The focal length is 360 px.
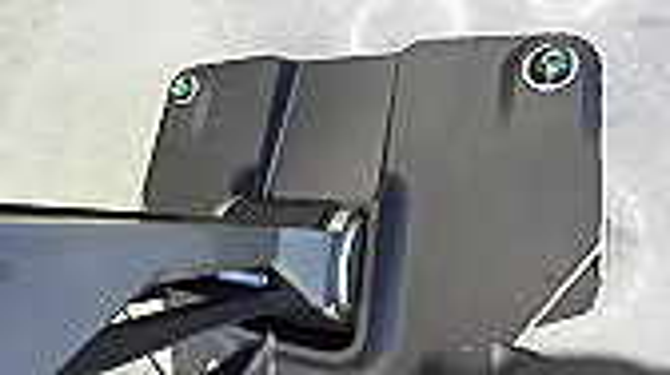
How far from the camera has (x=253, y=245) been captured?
0.822ft

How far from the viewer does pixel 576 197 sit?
0.370 m

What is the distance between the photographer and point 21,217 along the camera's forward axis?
0.499 ft

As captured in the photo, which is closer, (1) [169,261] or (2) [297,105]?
(1) [169,261]

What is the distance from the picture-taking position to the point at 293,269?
0.957ft

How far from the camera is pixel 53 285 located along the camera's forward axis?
0.477ft

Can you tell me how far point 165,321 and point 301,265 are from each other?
123 millimetres

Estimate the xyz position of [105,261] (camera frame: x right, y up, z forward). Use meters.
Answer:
(-0.104, -0.034, 0.164)

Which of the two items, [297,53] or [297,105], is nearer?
[297,105]

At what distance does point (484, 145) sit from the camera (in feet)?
1.356

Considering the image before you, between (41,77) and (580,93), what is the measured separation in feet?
5.142

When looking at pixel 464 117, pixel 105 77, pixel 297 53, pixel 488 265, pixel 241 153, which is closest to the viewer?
pixel 488 265

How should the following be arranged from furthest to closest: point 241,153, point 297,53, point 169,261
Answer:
point 297,53 > point 241,153 > point 169,261

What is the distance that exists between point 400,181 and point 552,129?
0.172 metres

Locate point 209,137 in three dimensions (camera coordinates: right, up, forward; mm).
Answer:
(-201, 81, 581)

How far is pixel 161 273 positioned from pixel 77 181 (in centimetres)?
115.7

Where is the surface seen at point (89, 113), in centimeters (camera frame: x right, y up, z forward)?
(-76.6, 23.2, 112.8)

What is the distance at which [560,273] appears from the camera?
14.11 inches

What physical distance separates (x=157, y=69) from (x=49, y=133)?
19.56 inches

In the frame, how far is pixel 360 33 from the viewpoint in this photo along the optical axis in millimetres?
803

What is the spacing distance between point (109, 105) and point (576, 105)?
1.190m

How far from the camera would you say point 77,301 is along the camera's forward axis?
0.152 metres
